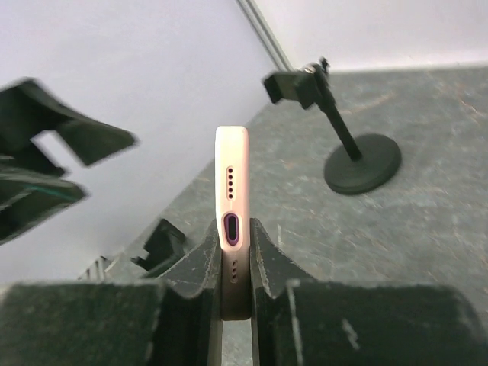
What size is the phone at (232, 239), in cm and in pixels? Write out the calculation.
Physical size ≈ 6.7 cm
Edge pixels: (231, 126), (234, 319)
Size in pixels = √((234 - 231)² + (319 - 126)²) = 193 px
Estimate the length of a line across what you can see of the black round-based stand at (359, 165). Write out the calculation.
Physical size ≈ 10.9 cm
Edge pixels: (326, 183), (397, 146)
Size in pixels = √((397 - 326)² + (183 - 146)²) = 80 px
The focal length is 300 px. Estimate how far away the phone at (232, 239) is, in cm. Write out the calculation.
Distance = focal length × physical size / size in pixels = 300 × 6.7 / 193 = 10.4 cm
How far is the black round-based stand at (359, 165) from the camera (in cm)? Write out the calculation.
Distance = focal length × physical size / size in pixels = 300 × 10.9 / 80 = 40.9 cm
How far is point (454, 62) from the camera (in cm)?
47.7
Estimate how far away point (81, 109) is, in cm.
65.9
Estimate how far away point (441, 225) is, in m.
0.32
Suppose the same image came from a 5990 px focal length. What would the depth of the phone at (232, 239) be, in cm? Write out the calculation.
Distance = focal length × physical size / size in pixels = 5990 × 6.7 / 193 = 207.9 cm
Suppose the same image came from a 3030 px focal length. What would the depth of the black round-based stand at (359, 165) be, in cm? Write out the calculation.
Distance = focal length × physical size / size in pixels = 3030 × 10.9 / 80 = 412.8 cm
